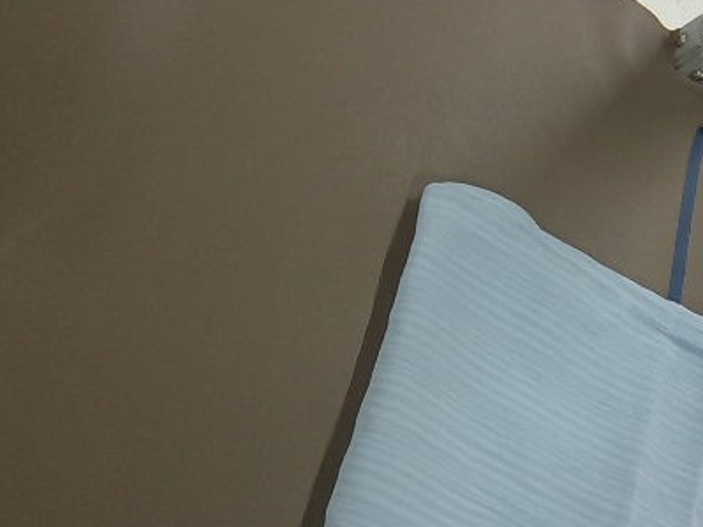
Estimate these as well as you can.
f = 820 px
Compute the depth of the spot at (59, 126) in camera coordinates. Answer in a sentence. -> The spot at (59, 126) lies at roughly 34.7 centimeters from the camera.
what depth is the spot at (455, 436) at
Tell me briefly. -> The spot at (455, 436) sits 38.0 centimeters from the camera.
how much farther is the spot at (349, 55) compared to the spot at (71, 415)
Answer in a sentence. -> The camera's distance to the spot at (349, 55) is greater than its distance to the spot at (71, 415) by 9.4 centimeters.
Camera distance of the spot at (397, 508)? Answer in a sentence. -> The picture puts the spot at (397, 508) at a depth of 35.8 centimeters.
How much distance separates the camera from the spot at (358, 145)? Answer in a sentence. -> The spot at (358, 145) lies at roughly 40.3 centimeters from the camera.
